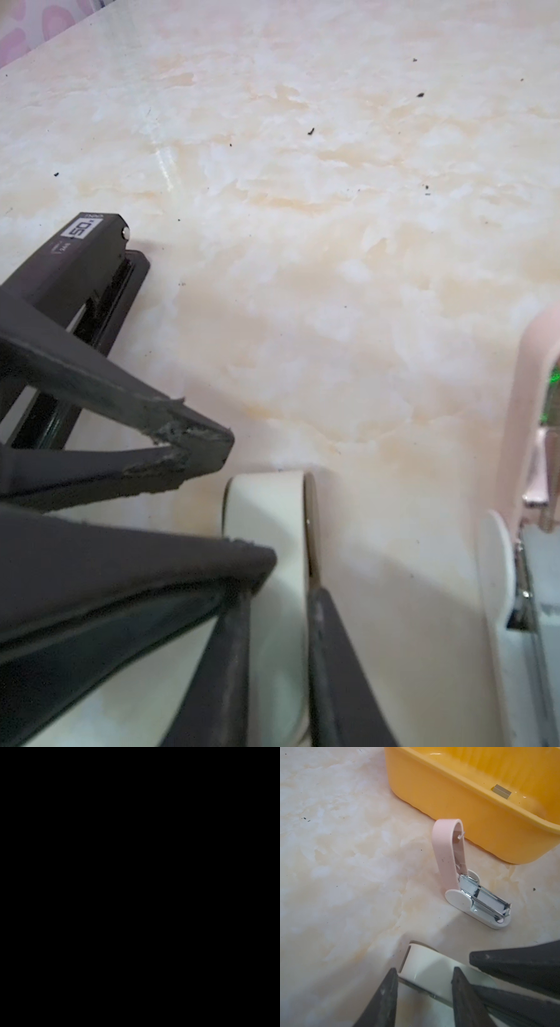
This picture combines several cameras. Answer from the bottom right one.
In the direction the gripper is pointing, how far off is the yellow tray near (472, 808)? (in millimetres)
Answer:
109 mm
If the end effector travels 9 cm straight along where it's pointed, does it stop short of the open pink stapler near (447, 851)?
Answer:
no
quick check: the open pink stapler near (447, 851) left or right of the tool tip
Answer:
right
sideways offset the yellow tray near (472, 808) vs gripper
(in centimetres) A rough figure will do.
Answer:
right by 5 cm
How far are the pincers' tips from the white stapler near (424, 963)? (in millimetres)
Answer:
9 mm
